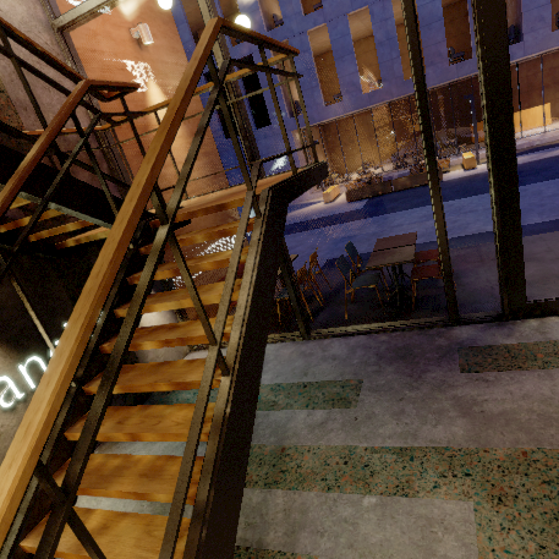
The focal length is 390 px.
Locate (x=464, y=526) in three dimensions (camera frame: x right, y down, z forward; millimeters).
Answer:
(1210, 1621, 2417)

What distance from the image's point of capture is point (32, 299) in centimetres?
423

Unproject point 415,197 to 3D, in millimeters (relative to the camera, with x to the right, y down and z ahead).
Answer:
(5096, -3020, 14552)

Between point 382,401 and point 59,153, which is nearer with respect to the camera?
point 59,153

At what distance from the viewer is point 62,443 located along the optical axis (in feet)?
8.12

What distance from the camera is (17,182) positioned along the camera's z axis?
2523 mm

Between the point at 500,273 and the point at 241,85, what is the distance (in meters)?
20.3

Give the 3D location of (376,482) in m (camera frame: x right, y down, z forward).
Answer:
(0.76, 1.59, 2.94)

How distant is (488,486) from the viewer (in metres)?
2.62

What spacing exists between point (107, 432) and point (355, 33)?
25.7 metres

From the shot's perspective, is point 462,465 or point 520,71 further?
point 520,71

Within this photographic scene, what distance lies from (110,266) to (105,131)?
4.67 metres

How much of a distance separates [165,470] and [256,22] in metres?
22.5

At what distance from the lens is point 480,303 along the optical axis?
16.5ft

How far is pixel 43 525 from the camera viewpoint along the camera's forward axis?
223 cm

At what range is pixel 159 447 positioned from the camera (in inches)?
166

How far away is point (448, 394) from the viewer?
142 inches

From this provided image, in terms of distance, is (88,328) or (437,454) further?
(437,454)

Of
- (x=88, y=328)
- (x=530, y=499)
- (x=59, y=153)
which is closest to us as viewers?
(x=88, y=328)

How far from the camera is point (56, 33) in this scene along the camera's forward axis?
5048mm

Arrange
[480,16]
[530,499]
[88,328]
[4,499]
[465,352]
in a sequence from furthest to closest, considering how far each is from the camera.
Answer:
[465,352], [480,16], [530,499], [88,328], [4,499]

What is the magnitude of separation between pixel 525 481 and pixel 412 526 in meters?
0.86

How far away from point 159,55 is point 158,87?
0.62 m
